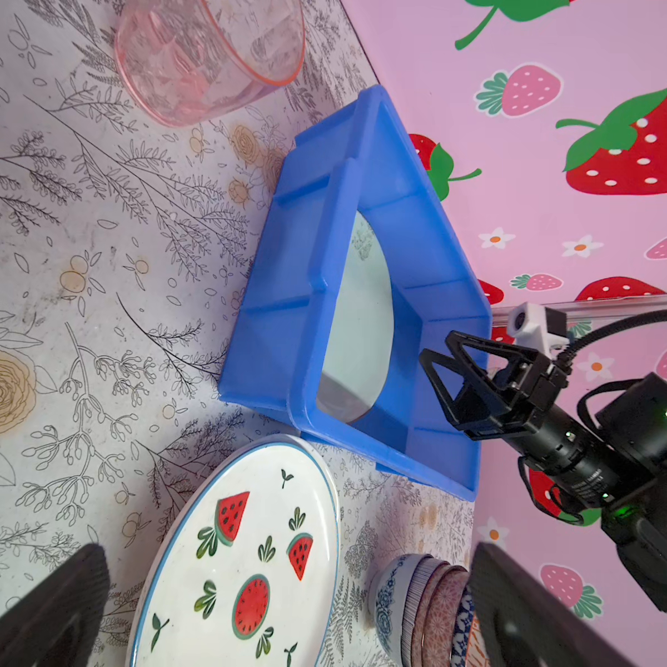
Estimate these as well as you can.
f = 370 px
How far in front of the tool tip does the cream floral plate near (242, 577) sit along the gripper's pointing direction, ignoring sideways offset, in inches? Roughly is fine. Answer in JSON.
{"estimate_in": 4}

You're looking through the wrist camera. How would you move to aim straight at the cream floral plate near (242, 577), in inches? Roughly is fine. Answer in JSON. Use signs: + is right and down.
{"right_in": -1, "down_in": 7}

